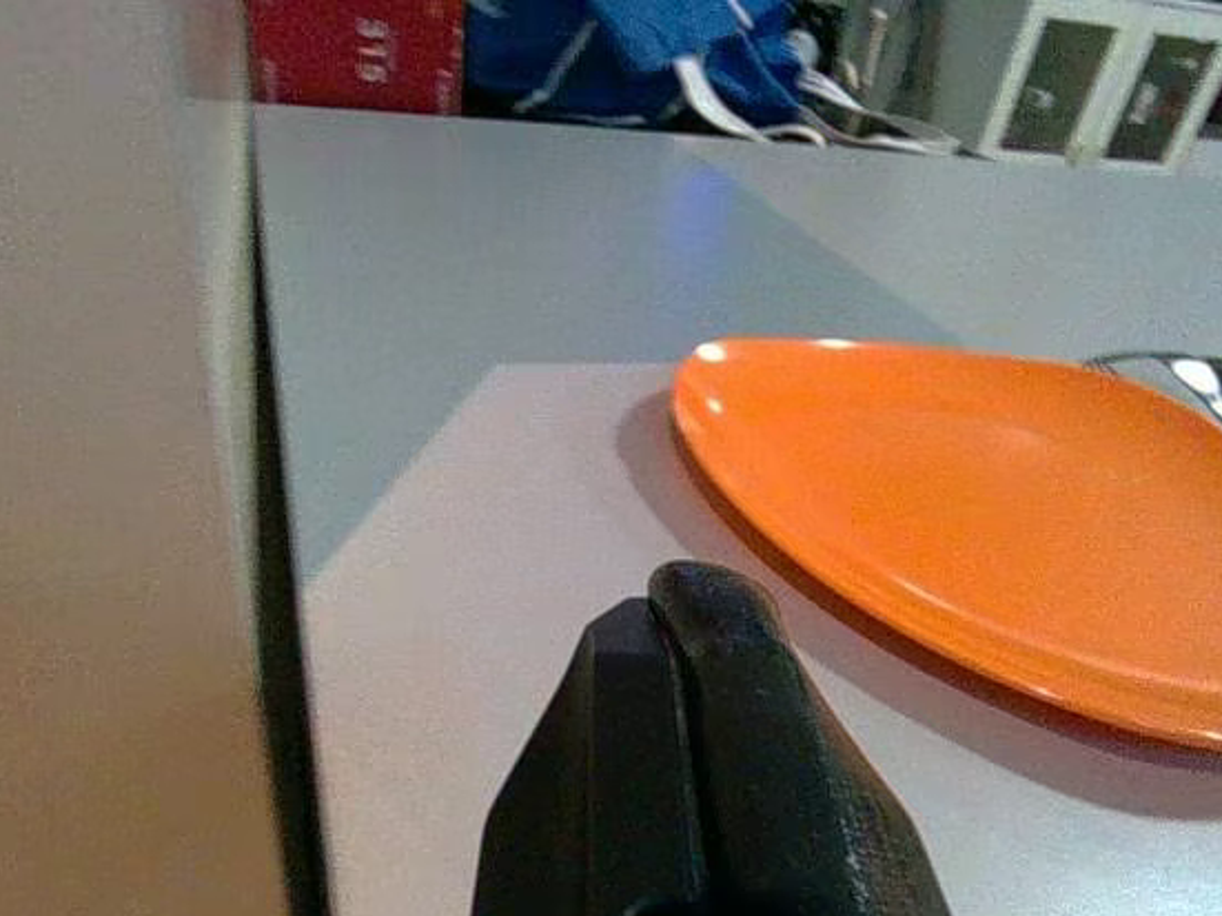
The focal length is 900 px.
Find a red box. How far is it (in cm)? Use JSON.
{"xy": [355, 34], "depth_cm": 66.0}
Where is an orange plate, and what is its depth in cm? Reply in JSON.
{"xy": [908, 453], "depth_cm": 33.5}
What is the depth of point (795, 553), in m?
0.258
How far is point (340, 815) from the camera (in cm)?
17.6
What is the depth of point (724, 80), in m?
0.854
